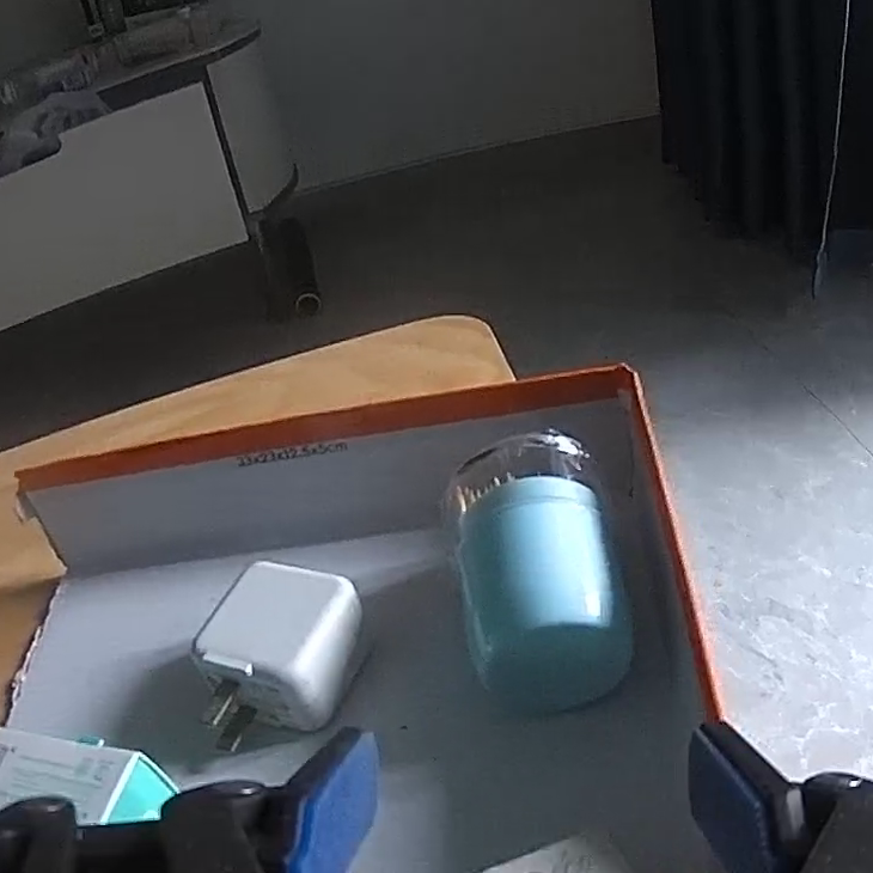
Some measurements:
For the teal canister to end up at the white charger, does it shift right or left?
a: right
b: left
b
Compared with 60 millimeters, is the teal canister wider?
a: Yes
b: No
b
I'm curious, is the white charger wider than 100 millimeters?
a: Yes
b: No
b
